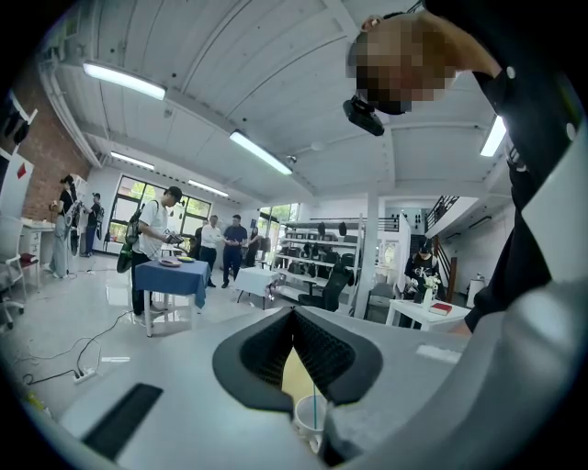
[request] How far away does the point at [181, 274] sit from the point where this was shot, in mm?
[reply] 1043
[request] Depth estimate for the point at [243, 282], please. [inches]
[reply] 93.7
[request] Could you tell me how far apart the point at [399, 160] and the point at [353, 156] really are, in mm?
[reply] 806
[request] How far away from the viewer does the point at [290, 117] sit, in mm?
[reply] 1550
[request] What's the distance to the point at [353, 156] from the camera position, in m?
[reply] 2.100
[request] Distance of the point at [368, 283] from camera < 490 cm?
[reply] Yes
